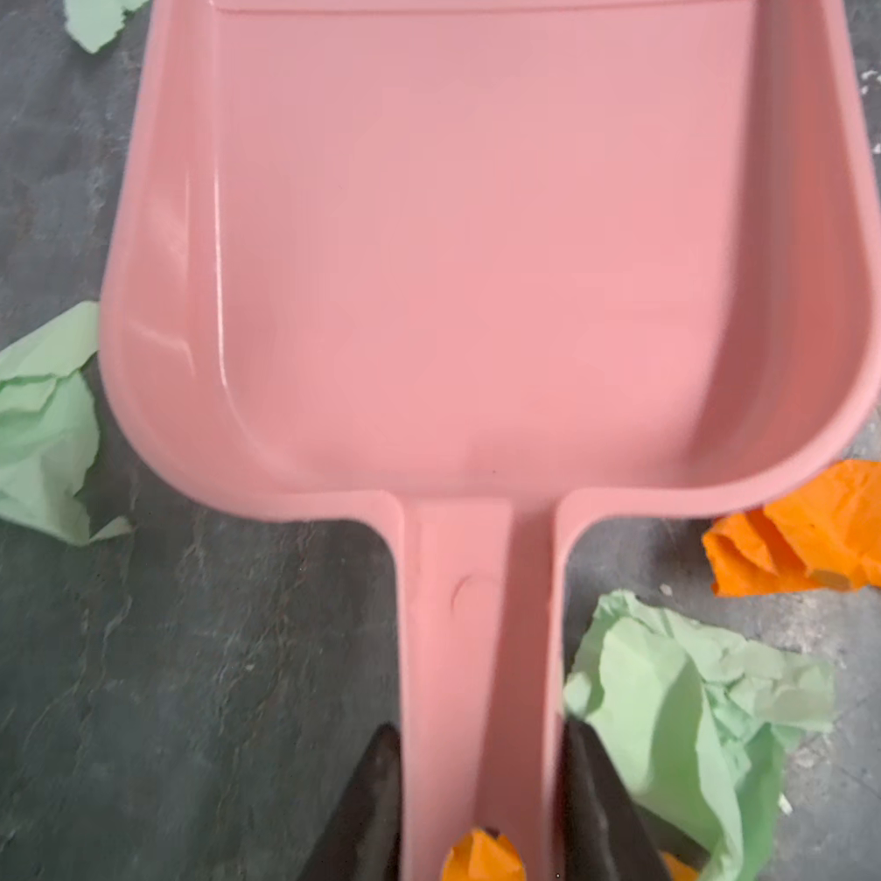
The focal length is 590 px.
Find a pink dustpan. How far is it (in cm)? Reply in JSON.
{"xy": [501, 298], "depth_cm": 13.0}
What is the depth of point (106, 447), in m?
0.195
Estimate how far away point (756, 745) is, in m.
0.158
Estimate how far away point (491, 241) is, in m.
0.132
